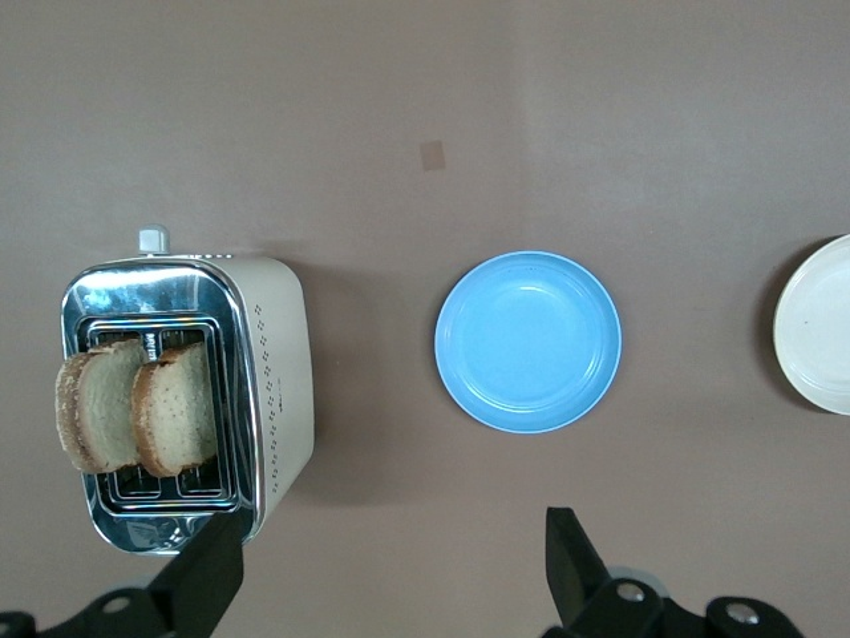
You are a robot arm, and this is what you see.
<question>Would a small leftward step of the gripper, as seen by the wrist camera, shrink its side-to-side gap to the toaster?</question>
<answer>yes</answer>
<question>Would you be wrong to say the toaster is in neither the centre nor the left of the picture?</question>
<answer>yes</answer>
